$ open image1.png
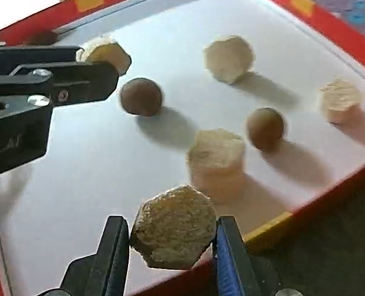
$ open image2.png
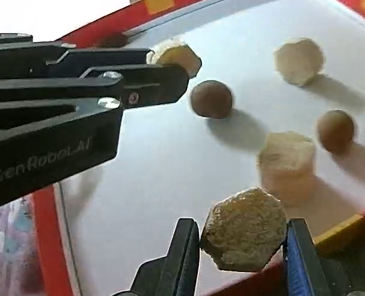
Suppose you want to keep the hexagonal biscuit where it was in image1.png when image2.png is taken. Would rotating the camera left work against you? Yes.
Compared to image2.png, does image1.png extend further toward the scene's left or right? Right.
